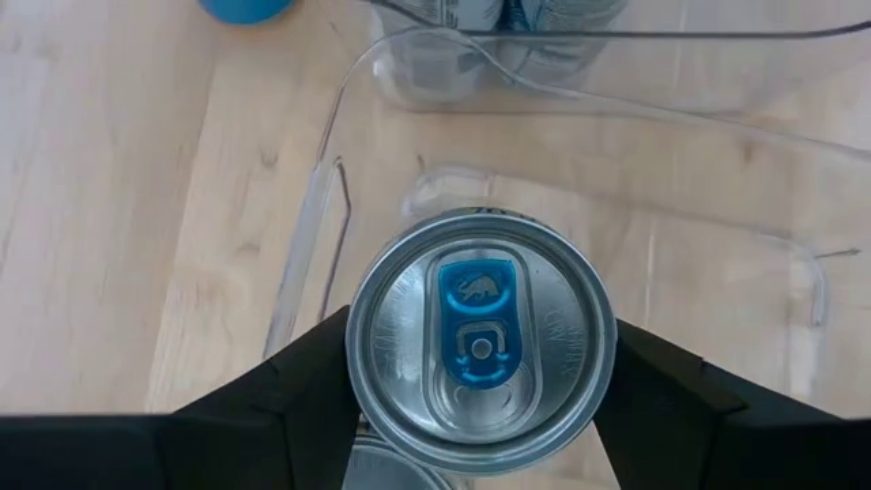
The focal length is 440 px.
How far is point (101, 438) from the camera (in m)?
0.035
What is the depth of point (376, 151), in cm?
24.7
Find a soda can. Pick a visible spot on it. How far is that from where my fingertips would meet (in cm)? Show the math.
Where the fingertips would meet: at (479, 326), depth ≈ 11.0 cm
Soda can: at (482, 339), depth ≈ 8.2 cm
Ahead = object depth - fingertip depth = 8.2 - 11.0 = -2.8 cm
Right of the fingertips ≈ -0.2 cm
Down from the fingertips ≈ -0.2 cm
Distance = sqrt(ahead^2 + right^2 + down^2) = sqrt((-2.8)^2 + (-0.2)^2 + (-0.2)^2) = 2.8 cm
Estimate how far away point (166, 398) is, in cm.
23.1
